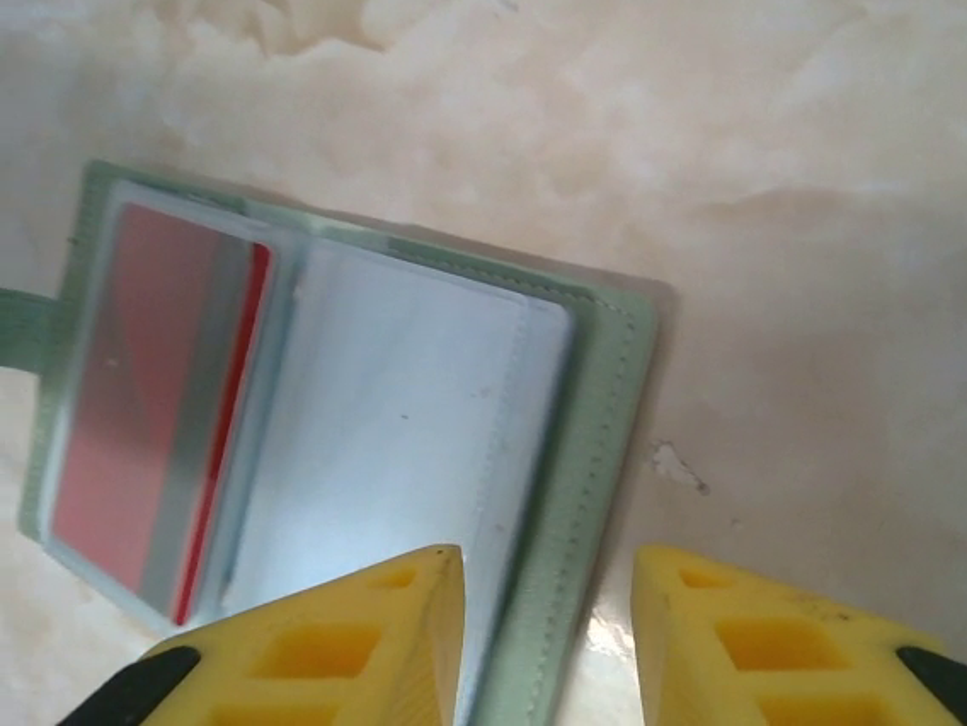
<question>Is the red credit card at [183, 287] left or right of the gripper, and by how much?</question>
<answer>0.080 m left, approximately.</answer>
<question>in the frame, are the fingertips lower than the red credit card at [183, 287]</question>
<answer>Yes.</answer>
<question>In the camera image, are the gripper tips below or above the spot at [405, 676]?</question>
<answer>The gripper tips appear above the spot at [405, 676] in the camera image.</answer>
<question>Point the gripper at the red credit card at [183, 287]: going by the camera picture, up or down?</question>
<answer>Direction: up.</answer>
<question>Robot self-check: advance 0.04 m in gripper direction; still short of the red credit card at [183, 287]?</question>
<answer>Yes.</answer>
